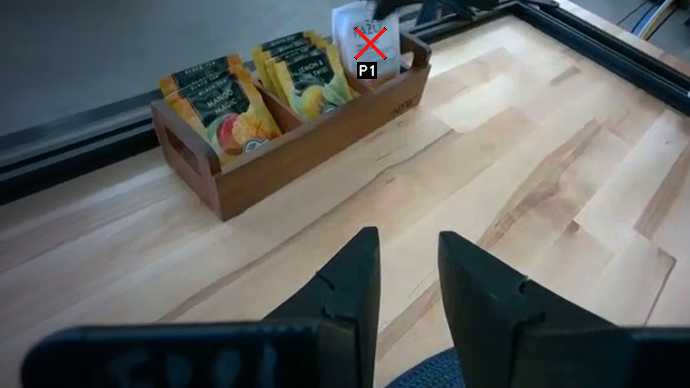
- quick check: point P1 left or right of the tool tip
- Left
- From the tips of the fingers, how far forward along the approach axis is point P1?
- About 273 mm
